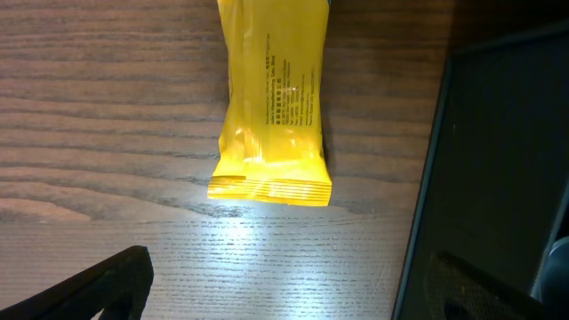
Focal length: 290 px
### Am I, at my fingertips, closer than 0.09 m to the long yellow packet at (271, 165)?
Yes

